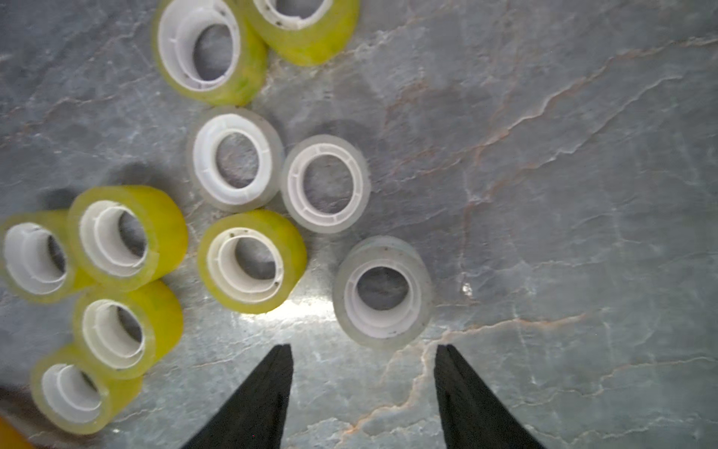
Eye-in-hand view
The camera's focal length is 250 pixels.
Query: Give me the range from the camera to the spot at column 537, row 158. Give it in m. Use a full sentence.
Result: Along the camera's viewing axis, the spot at column 537, row 158 is 0.12 meters out.
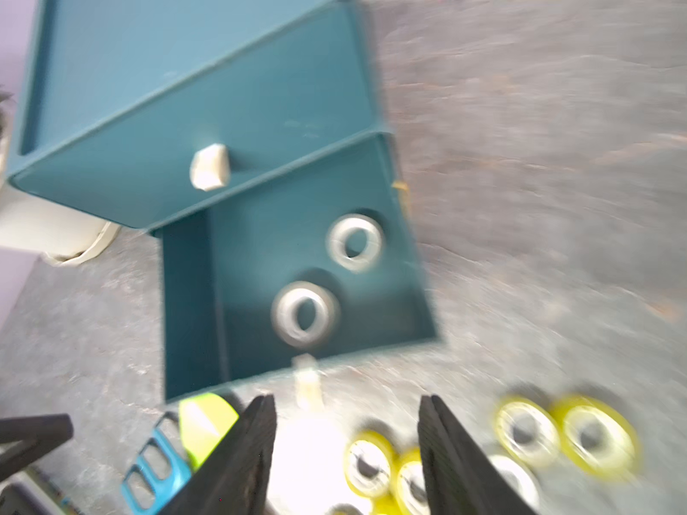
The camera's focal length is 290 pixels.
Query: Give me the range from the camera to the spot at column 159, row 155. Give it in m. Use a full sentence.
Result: Along the camera's viewing axis, the spot at column 159, row 155 is 0.15 meters out.
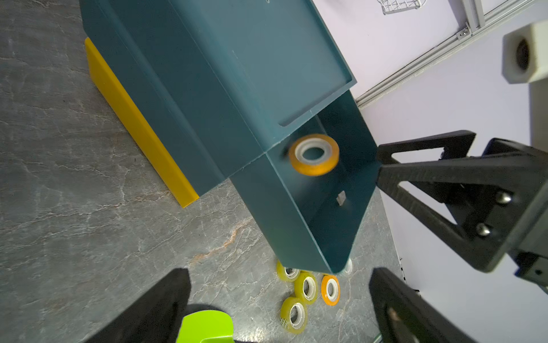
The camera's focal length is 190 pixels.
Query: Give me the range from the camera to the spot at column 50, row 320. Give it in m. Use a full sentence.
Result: Along the camera's viewing axis, the spot at column 50, row 320 is 0.18 meters out.
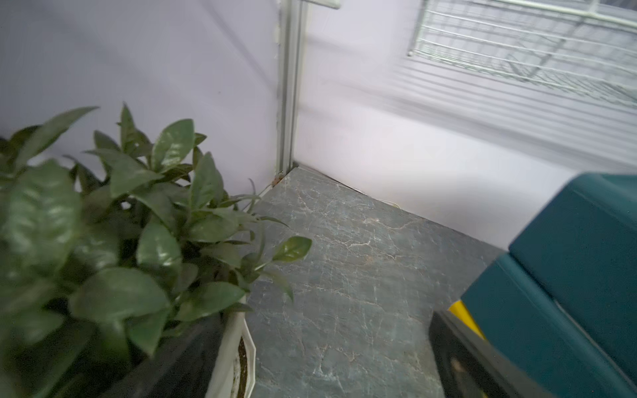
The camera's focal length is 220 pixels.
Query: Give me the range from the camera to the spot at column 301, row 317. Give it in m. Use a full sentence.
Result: Along the camera's viewing axis, the spot at column 301, row 317 is 0.27 meters out.
